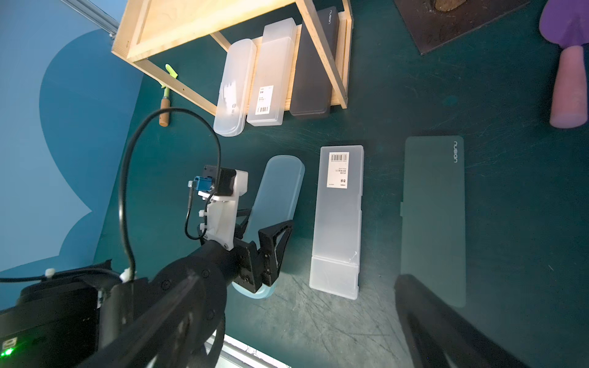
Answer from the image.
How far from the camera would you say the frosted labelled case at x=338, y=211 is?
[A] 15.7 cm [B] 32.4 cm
B
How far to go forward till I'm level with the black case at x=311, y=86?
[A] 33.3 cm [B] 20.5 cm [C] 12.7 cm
A
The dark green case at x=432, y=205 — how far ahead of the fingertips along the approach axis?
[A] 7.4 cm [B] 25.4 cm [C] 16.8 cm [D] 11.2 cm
C
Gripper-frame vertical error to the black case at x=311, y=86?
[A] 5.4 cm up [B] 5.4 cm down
A
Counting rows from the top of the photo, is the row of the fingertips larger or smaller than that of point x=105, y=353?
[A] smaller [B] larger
A
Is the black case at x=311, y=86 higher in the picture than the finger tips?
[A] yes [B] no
A
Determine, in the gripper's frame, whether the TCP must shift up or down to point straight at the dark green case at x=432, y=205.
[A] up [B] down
B
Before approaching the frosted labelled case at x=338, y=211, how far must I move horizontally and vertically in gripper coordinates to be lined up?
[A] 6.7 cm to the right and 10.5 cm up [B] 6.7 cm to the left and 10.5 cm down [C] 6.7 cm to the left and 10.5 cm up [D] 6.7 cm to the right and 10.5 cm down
D
